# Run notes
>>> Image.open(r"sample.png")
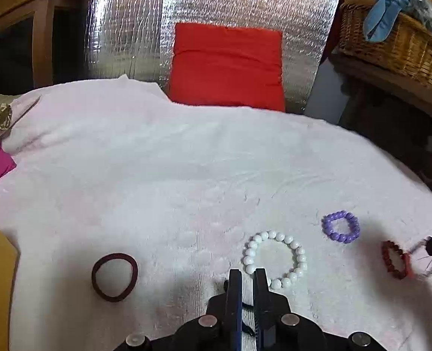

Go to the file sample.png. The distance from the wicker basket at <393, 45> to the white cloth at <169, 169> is 0.733 metres.
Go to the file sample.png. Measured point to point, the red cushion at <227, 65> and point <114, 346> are 0.784 metres apart.
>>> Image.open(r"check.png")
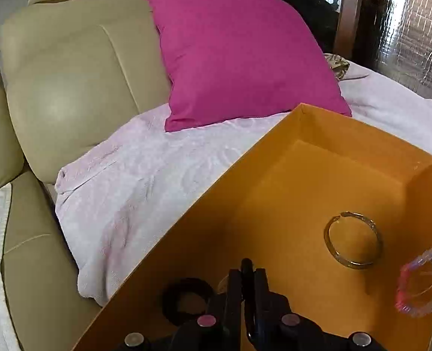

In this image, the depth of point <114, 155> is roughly 0.344 metres.
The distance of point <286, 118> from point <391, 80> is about 0.557 metres.
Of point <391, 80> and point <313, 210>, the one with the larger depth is point <391, 80>.
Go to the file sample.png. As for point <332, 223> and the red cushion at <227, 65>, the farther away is the red cushion at <227, 65>.
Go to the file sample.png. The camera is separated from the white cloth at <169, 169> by 0.321 metres.
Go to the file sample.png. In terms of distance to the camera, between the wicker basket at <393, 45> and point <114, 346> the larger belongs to the wicker basket at <393, 45>.
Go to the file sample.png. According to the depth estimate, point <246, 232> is 0.234 metres from the camera.
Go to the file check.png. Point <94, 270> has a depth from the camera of 0.209 metres.
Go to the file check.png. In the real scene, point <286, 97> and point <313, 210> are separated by 0.242 metres, point to point.
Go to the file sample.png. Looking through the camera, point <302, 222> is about 0.254 metres away.
